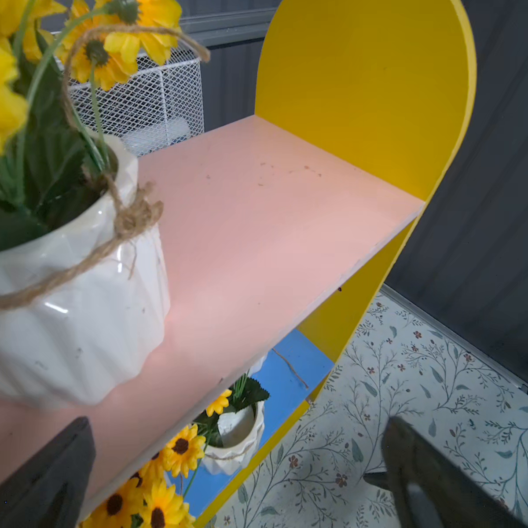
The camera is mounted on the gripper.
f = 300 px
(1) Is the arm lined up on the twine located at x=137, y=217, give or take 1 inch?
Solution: nope
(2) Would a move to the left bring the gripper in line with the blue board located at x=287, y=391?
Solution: nope
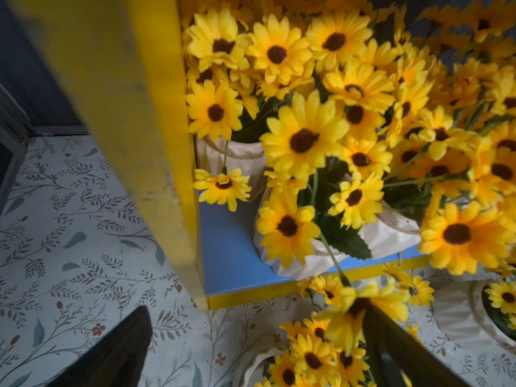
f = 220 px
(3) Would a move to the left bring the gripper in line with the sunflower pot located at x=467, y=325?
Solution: nope
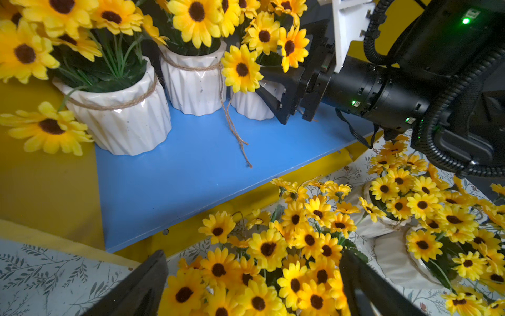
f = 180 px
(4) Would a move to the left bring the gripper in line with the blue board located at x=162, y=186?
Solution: yep
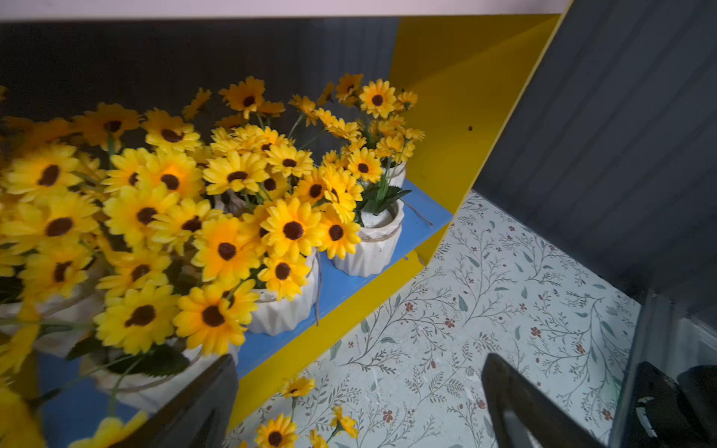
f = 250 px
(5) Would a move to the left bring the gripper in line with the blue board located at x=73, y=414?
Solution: yep
